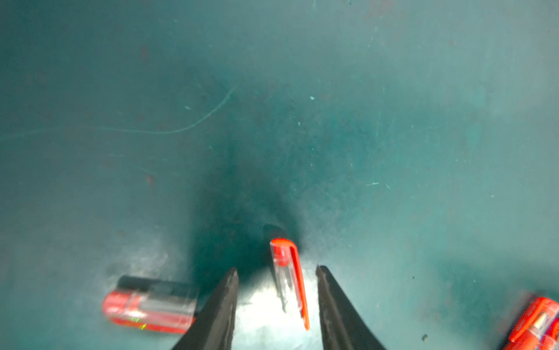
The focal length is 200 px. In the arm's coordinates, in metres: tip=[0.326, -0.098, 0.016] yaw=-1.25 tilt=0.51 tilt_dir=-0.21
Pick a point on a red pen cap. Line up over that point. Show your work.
Red pen cap: pixel (288, 273)
Spot straight below the gripper: (274, 275)
Offset right in the image ≈ 0.008 m
Offset up in the image ≈ 0.001 m
Image right, in the arm's axes = (cos(yaw), sin(yaw)) = (cos(-1.25), sin(-1.25)) = (0.315, -0.949)
Image up, in the arm's axes = (-sin(yaw), cos(yaw)) = (0.949, 0.315)
Move = offset right × image right + offset up × image up = 0.008 × (0.315, -0.949) + 0.001 × (0.949, 0.315) = (0.003, -0.007) m
Goal = tip + move = (0.326, -0.098) + (0.003, -0.007) = (0.329, -0.105) m
Distance to move = √(0.003² + (-0.007)²) = 0.008 m
Lined up to begin with (within 0.02 m)? 0.008 < 0.02, so yes
